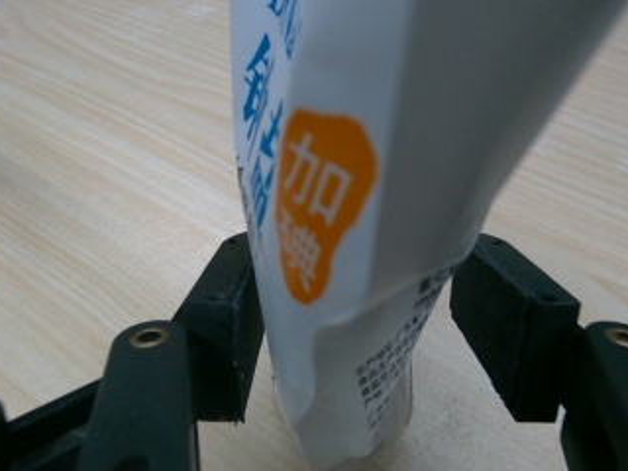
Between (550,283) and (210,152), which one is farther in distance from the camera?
(210,152)

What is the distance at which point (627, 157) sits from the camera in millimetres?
215

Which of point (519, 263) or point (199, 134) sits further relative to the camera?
point (199, 134)

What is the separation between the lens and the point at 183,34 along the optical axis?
0.279m

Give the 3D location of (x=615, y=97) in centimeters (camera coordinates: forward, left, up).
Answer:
(25.0, -18.2, 8.3)

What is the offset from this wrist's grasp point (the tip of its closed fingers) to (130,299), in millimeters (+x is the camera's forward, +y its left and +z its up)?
(45, 79, -15)

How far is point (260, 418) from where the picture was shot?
5.25 inches

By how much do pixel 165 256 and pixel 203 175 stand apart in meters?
0.046

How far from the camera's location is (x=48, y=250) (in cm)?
17.0

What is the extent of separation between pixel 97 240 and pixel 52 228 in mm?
21

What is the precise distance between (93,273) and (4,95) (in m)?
0.140

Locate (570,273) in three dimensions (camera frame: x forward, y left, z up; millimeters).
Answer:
(168, -103, -15)

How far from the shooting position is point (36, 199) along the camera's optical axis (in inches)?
7.33

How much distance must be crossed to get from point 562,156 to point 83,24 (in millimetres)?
303

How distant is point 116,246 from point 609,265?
0.200 meters

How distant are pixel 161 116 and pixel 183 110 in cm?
1.2

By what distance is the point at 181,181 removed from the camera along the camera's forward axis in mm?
195

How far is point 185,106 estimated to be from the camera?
0.230 m

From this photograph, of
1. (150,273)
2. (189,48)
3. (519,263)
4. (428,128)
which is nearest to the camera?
(428,128)

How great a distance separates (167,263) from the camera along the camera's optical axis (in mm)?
167

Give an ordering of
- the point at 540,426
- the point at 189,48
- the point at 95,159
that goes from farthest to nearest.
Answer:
the point at 189,48 → the point at 95,159 → the point at 540,426

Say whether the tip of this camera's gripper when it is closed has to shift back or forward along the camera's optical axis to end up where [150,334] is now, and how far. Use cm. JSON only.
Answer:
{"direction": "back", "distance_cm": 4.2}

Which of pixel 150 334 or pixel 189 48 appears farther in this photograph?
pixel 189 48

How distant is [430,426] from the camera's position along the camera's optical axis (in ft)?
0.437

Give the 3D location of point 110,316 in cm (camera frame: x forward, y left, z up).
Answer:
(15.3, 7.2, -2.9)

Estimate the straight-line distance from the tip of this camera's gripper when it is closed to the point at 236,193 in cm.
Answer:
9.5

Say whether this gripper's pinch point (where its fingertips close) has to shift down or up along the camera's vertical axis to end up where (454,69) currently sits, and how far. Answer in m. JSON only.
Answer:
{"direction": "up", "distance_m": 0.022}
